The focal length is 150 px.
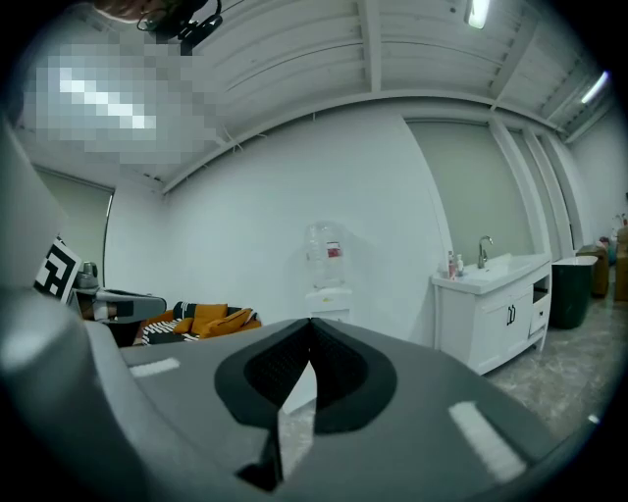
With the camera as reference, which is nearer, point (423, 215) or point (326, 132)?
point (423, 215)

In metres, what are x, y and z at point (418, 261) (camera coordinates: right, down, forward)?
(0.813, 0.117, 0.994)

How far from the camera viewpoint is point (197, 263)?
1557 millimetres

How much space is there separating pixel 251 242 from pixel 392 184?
4.389ft

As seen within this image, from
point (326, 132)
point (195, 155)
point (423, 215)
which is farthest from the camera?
point (195, 155)

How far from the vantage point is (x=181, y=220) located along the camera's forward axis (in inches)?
68.94

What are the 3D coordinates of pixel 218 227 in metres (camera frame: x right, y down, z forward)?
(-1.058, -0.204, 1.499)

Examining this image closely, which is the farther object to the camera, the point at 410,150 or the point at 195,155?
the point at 195,155

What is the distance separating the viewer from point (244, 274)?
1353 mm

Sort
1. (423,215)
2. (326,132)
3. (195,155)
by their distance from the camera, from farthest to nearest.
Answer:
(195,155), (326,132), (423,215)

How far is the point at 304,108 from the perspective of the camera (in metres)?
1.200

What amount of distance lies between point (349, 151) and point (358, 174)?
0.248 m

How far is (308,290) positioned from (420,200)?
1.165 meters

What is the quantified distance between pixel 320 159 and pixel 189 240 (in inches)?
74.34

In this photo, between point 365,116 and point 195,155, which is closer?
point 365,116

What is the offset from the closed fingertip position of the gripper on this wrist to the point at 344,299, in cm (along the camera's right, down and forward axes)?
(22.5, 30.8, 84.7)

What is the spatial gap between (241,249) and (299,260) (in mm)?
621

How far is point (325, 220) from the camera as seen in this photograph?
1.174 meters

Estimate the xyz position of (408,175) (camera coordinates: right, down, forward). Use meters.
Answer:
(0.797, -0.590, 1.035)

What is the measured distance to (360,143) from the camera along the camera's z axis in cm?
114.9

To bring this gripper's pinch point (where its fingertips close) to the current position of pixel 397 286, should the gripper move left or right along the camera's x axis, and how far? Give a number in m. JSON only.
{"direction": "right", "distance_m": 0.654}

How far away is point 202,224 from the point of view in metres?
1.588

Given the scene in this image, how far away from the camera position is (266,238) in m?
1.313

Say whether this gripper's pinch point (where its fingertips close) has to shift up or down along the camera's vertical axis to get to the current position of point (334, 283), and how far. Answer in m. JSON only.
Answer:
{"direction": "down", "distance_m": 0.222}

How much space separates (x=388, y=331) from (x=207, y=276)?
191.2cm

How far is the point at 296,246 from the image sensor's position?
48.35 inches

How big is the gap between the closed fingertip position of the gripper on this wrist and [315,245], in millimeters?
1017
